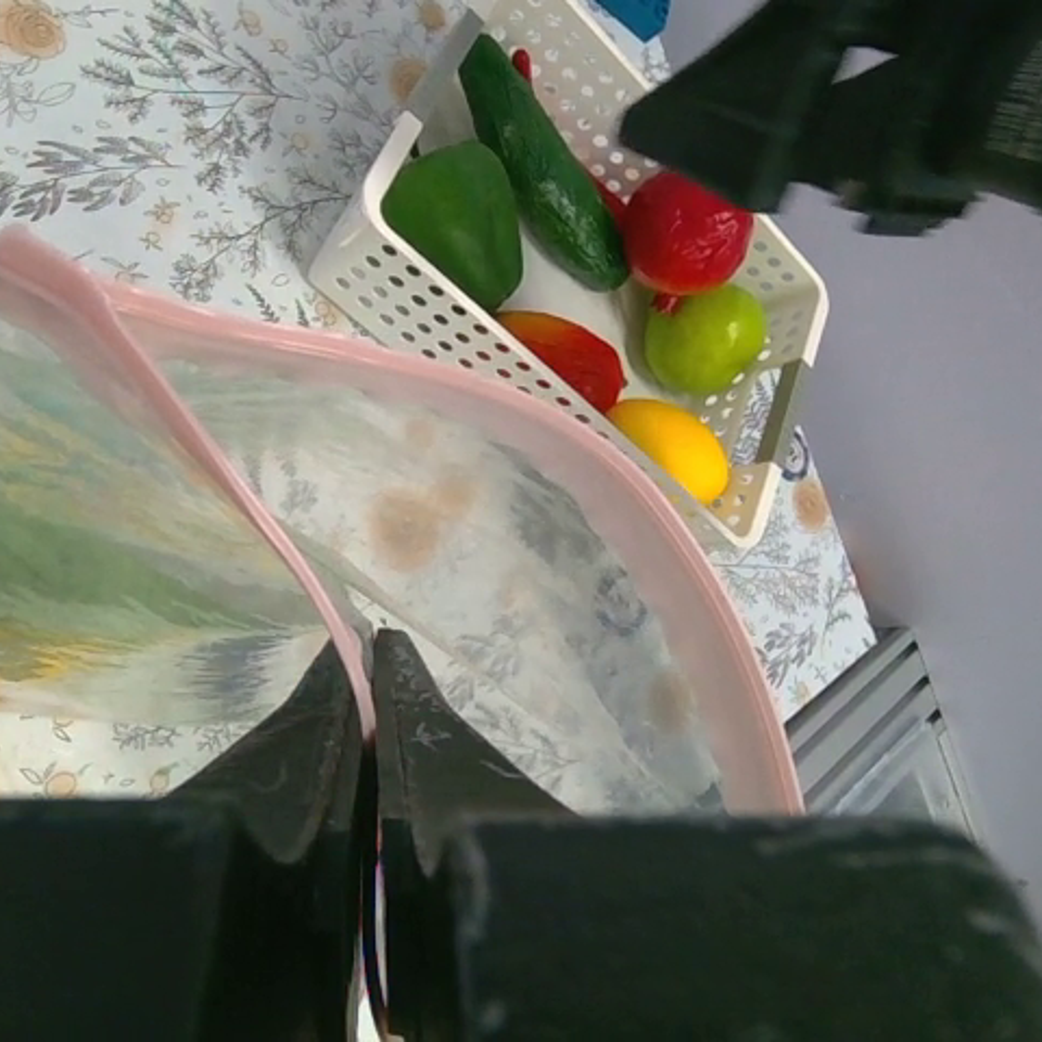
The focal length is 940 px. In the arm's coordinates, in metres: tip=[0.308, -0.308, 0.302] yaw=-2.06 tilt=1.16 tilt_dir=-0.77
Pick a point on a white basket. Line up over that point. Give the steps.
White basket: pixel (370, 272)
Going straight down, the gripper lands at: (17, 693)
Gap right in the picture ≈ 0.142 m
Gap up in the picture ≈ 0.205 m
Picture right, in the arm's axes = (cos(yaw), sin(yaw)) = (cos(-2.06), sin(-2.06)) = (-0.470, -0.883)
Picture up, in the arm's axes = (-sin(yaw), cos(yaw)) = (0.883, -0.470)
Move = gap right × picture right + gap up × picture up = 0.142 × (-0.470, -0.883) + 0.205 × (0.883, -0.470) = (0.114, -0.222) m
Goal = tip + move = (0.308, -0.308) + (0.114, -0.222) = (0.422, -0.530) m
Length of the move = √(0.114² + (-0.222)²) = 0.250 m
Lined up to begin with (within 0.02 m)? 0.250 ≥ 0.02, so no
